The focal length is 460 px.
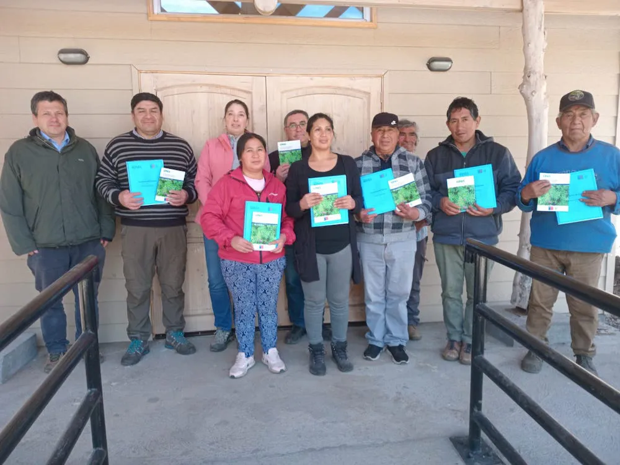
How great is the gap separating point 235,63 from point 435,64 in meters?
1.68

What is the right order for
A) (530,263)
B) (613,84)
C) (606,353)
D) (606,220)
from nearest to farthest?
1. (530,263)
2. (606,220)
3. (606,353)
4. (613,84)

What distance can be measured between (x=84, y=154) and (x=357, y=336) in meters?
2.55

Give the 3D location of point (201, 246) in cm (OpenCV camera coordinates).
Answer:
(-91, 12, 391)

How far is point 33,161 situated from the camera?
3.21 metres

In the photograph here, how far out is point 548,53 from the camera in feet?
13.5

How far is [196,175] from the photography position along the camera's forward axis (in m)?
3.48

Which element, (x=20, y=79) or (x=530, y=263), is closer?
(x=530, y=263)

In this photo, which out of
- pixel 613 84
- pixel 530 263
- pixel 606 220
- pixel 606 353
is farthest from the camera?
pixel 613 84

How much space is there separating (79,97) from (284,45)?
5.48ft

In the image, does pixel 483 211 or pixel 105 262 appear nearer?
pixel 483 211

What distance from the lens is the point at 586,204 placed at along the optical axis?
284cm

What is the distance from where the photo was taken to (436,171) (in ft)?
10.8

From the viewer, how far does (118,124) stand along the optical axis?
3682 mm

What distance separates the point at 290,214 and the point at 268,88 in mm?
1347

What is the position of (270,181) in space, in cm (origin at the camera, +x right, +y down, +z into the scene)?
(-27, -34, 309)

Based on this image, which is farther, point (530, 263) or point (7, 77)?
point (7, 77)

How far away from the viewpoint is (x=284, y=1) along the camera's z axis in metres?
3.15

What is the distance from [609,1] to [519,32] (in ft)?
2.29

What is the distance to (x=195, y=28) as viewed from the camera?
3.66 metres

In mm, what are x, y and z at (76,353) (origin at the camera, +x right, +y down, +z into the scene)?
(-824, 426, 1636)

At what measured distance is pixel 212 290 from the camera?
143 inches

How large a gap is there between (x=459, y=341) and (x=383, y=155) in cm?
146
